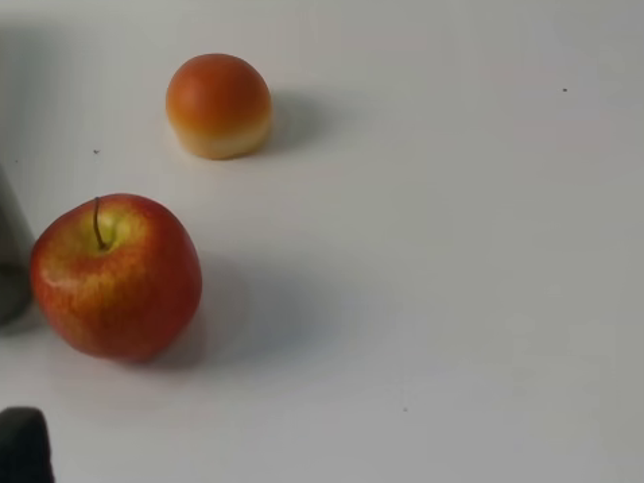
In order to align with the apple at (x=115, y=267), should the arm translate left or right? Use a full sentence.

To grasp the apple at (x=115, y=267), the jaws have to slide left.

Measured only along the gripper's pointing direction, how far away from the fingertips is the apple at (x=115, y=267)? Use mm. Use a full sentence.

Measured along the approach axis, the fingertips are short of the apple at (x=115, y=267) by 242 mm.

